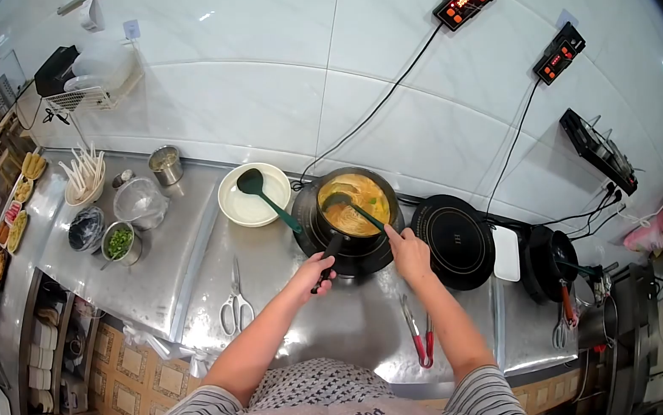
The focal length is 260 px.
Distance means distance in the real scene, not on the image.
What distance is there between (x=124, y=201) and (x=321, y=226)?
663mm

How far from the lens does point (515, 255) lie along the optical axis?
821mm

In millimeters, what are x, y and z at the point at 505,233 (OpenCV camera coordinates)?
(685, 92, 855)

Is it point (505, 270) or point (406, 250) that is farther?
point (505, 270)

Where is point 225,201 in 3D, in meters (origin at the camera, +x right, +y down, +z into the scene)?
(-0.315, -0.021, 0.733)

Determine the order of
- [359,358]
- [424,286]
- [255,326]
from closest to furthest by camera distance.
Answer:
[255,326] → [424,286] → [359,358]

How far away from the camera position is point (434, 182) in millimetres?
808

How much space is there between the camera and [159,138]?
74.2cm

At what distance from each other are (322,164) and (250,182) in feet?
0.76

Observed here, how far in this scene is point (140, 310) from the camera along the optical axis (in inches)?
22.22

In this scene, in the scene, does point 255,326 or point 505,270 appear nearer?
point 255,326

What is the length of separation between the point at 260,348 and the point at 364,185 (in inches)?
19.76

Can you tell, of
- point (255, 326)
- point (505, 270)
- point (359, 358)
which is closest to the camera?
point (255, 326)

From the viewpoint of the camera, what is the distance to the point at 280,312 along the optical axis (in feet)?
1.32

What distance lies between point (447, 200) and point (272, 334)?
2.335 ft

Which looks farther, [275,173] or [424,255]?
[275,173]

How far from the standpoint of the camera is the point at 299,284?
446mm

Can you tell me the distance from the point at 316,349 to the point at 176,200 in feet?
2.12

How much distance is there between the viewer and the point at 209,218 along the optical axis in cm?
76.3

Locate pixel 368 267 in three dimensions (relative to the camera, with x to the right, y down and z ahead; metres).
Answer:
(0.116, 0.182, 0.787)

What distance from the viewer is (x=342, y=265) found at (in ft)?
2.75

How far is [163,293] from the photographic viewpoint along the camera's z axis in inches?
23.78

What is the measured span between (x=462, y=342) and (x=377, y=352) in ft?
1.07
